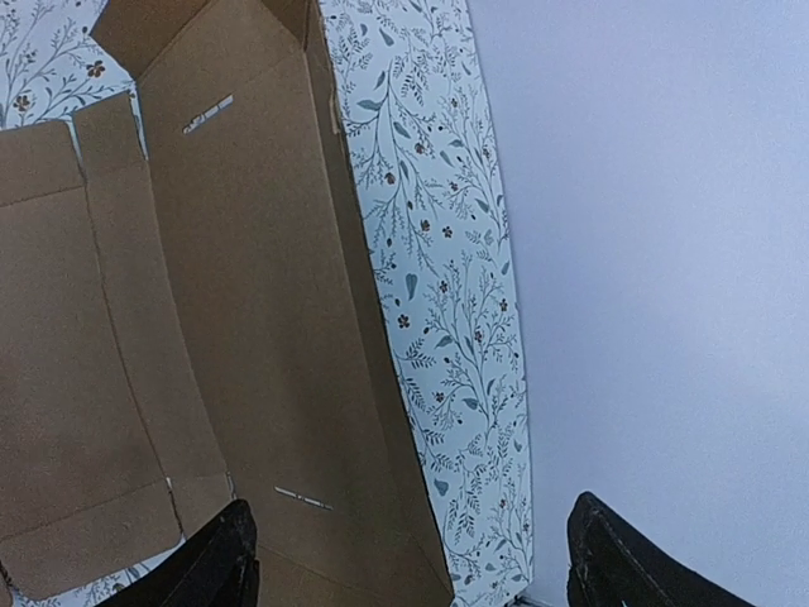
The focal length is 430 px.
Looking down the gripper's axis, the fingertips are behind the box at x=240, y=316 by 16.6 centimeters.
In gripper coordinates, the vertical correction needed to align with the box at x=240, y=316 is 2.9 centimeters down.
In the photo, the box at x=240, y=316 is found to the left of the gripper.
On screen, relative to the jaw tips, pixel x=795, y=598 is lower.
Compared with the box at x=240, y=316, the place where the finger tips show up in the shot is lower.
